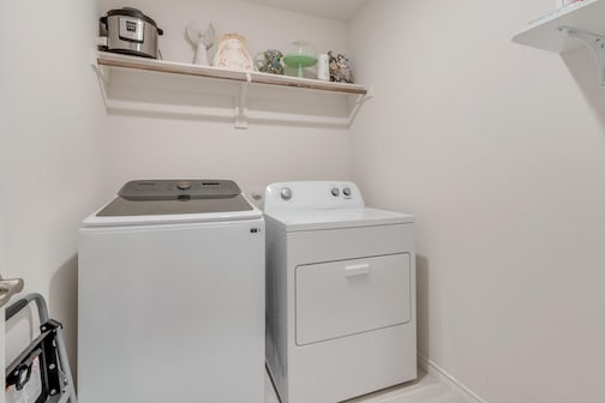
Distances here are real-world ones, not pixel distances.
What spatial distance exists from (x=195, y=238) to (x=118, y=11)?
143cm

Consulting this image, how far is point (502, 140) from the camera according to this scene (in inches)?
52.7

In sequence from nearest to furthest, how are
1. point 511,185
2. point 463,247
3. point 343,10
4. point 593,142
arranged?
1. point 593,142
2. point 511,185
3. point 463,247
4. point 343,10

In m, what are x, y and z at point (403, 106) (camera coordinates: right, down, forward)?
(0.66, -0.62, 1.92)

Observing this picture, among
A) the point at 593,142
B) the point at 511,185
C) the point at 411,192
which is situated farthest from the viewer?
the point at 411,192

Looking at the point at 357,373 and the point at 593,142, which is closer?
the point at 593,142

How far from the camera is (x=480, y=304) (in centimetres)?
150

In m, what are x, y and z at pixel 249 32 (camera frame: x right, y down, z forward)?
(-0.40, -1.29, 2.24)

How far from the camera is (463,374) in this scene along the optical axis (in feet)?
5.30

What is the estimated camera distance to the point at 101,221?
118 cm

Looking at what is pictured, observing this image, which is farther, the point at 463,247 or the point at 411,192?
the point at 411,192

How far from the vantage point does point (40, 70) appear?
1066 mm

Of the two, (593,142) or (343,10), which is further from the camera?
(343,10)

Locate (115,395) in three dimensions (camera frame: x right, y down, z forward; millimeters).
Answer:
(-714, 737, 1242)

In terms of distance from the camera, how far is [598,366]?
3.57 feet

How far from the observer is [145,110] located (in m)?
2.04

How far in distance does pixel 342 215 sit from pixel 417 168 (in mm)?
547

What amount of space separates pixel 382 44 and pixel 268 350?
7.06ft

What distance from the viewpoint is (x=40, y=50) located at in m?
1.06

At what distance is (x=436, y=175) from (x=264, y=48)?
158cm

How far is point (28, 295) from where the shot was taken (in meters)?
0.98

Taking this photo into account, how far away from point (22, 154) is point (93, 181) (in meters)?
0.78

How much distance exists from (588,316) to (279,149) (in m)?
1.94
